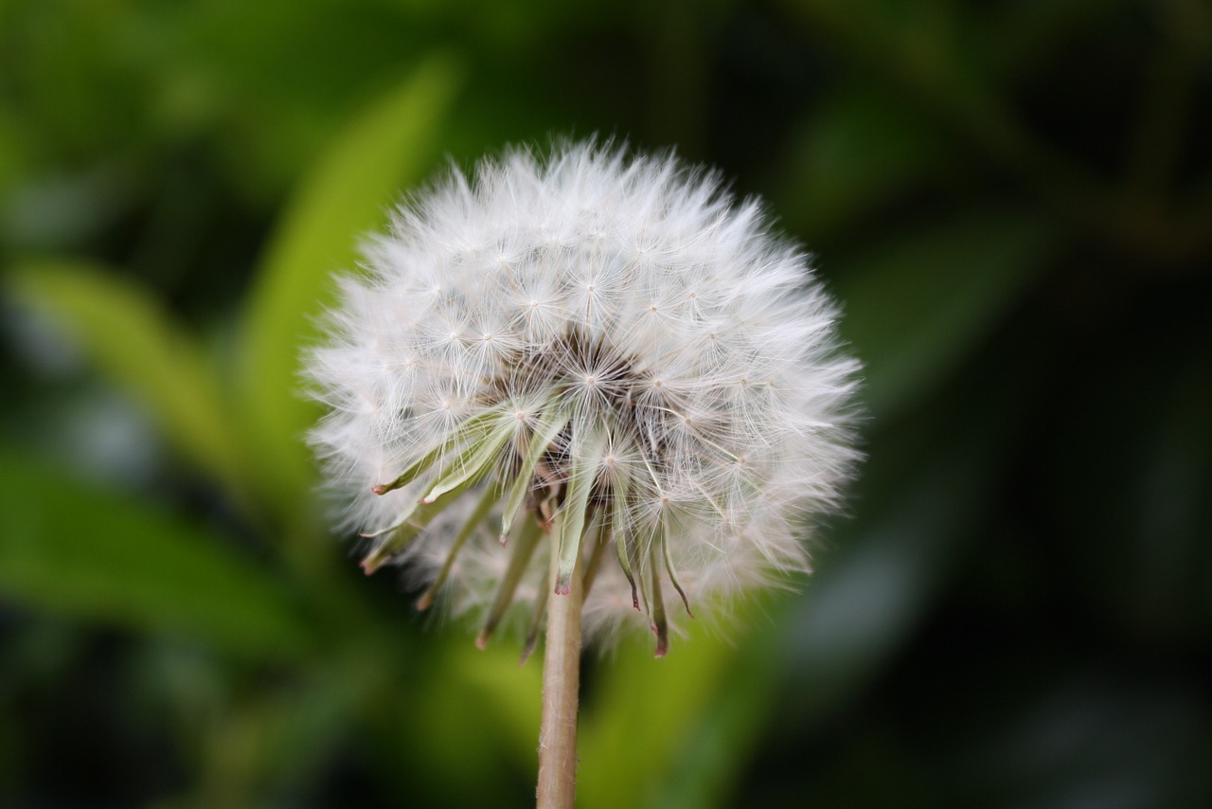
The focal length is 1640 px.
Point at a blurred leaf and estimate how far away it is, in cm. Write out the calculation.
Location: (328, 252)
Endpoints: (265, 471), (429, 60)
Span in pixels = √((429 - 265)² + (471 - 60)²) = 443 px
Real span ≈ 6.4 cm
Depth = focal length · real span / span in pixels = 1640 · 6.4 / 443 = 23.7 cm
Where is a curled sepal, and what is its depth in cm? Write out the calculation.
Location: (577, 503)
Endpoints: (559, 595), (593, 427)
Span in pixels = √((593 - 559)² + (595 - 427)²) = 171 px
Real span ≈ 1.3 cm
Depth = focal length · real span / span in pixels = 1640 · 1.3 / 171 = 12.5 cm
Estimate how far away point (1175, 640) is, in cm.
25.0
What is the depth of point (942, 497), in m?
0.254
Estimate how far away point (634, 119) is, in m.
0.304
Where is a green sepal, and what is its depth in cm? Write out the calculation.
Location: (437, 451)
Endpoints: (376, 494), (498, 407)
Span in pixels = √((498 - 376)² + (494 - 407)²) = 150 px
Real span ≈ 1.2 cm
Depth = focal length · real span / span in pixels = 1640 · 1.2 / 150 = 13.1 cm
